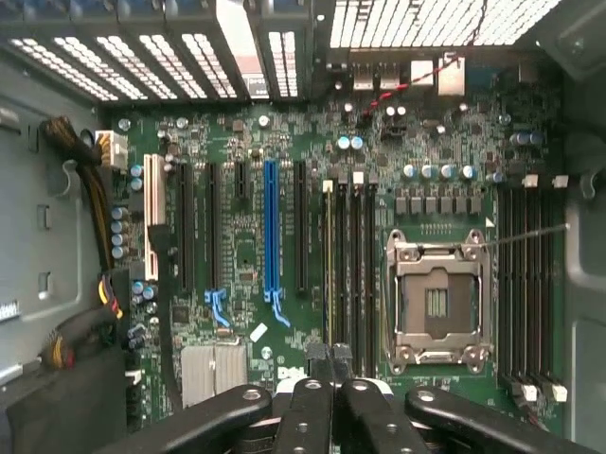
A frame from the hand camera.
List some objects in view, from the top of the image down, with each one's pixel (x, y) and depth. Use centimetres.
1. black cable bundle: [59, 131], 19.8 cm
2. green motherboard: [282, 219], 26.4 cm
3. silver CPU socket: [436, 307], 26.0 cm
4. black cable bundle: [61, 348], 19.7 cm

